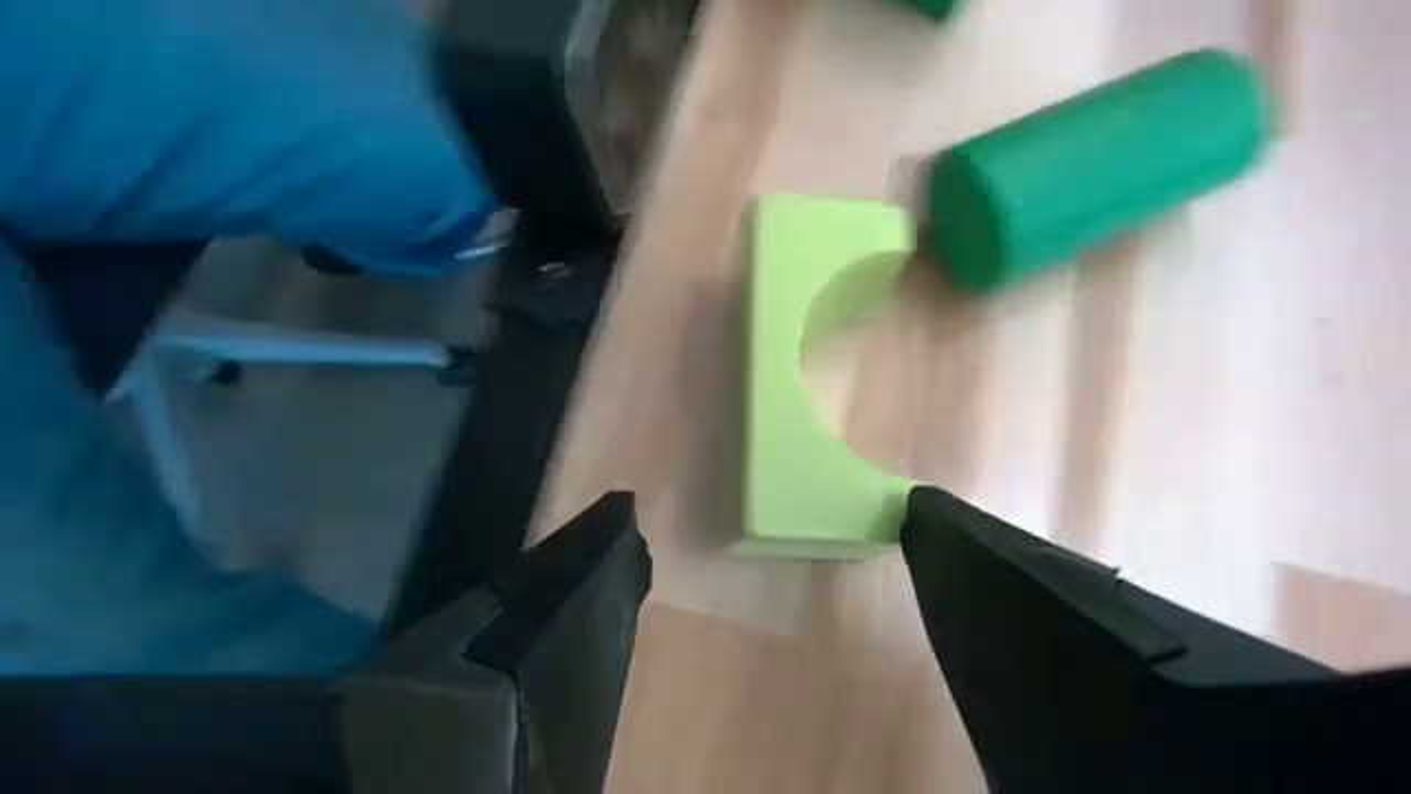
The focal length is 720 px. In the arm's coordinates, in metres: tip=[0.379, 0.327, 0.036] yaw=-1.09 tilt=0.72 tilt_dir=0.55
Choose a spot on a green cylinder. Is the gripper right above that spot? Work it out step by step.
Green cylinder: pixel (1101, 164)
Spot straight below the gripper: (784, 526)
Gap right in the picture ≈ 0.061 m
Gap up in the picture ≈ 0.066 m
Picture right, in the arm's axes = (cos(yaw), sin(yaw)) = (cos(-1.09), sin(-1.09)) = (0.462, -0.887)
Picture up, in the arm's axes = (-sin(yaw), cos(yaw)) = (0.887, 0.462)
Move = gap right * picture right + gap up * picture up = 0.061 * (0.462, -0.887) + 0.066 * (0.887, 0.462) = (0.087, -0.024) m
New position = tip + move = (0.379, 0.327) + (0.087, -0.024) = (0.466, 0.303) m
Length of the move = sqrt(0.087^2 + (-0.024)^2) = 0.090 m
Lined up (within 0.02 m)? 0.090 >= 0.02, so no
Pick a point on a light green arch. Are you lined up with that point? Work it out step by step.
Light green arch: pixel (805, 409)
Spot straight below the gripper: (784, 526)
Gap right in the picture ≈ 0.004 m
Gap up in the picture ≈ 0.018 m
Picture right, in the arm's axes = (cos(yaw), sin(yaw)) = (cos(-1.09), sin(-1.09)) = (0.462, -0.887)
Picture up, in the arm's axes = (-sin(yaw), cos(yaw)) = (0.887, 0.462)
Move = gap right * picture right + gap up * picture up = 0.004 * (0.462, -0.887) + 0.018 * (0.887, 0.462) = (0.018, 0.005) m
New position = tip + move = (0.379, 0.327) + (0.018, 0.005) = (0.397, 0.332) m
Length of the move = sqrt(0.018^2 + 0.005^2) = 0.019 m
Lined up (within 0.02 m)? 0.019 < 0.02, so yes
